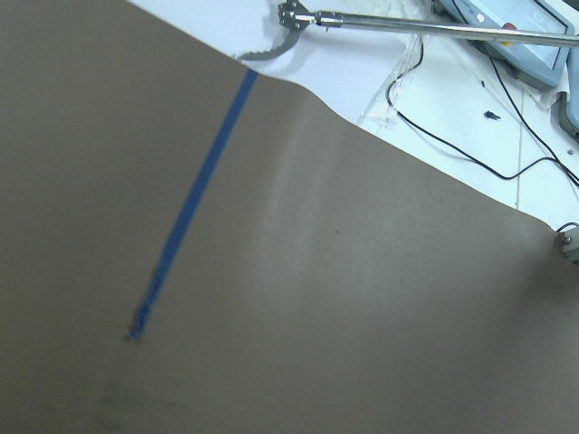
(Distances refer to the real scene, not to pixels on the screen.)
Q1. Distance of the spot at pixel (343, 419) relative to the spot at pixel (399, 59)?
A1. The distance is about 51.0 cm.

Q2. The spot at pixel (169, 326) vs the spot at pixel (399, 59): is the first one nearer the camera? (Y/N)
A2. Y

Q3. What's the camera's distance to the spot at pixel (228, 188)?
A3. Depth: 34.2 cm.

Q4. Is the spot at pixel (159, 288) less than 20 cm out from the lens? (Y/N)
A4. N

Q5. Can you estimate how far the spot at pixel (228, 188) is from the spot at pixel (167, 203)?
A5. Around 5.0 cm.

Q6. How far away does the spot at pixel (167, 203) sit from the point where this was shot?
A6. 32.0 cm.

